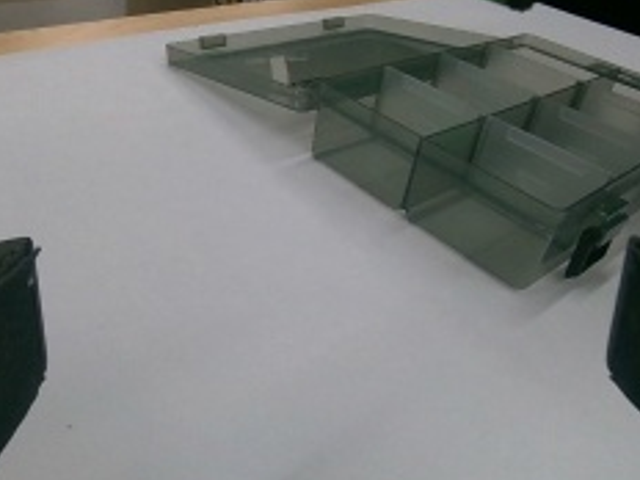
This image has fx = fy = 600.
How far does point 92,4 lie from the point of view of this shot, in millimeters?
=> The distance from the camera to point 92,4 is 1436 mm.
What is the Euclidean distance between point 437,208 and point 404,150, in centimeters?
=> The segment joining point 437,208 and point 404,150 has a length of 2.9 cm.
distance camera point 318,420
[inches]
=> The distance from the camera to point 318,420 is 7.3 in.
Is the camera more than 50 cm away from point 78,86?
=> No
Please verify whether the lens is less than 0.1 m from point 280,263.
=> No
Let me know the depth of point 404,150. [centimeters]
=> The camera is separated from point 404,150 by 26.6 cm.
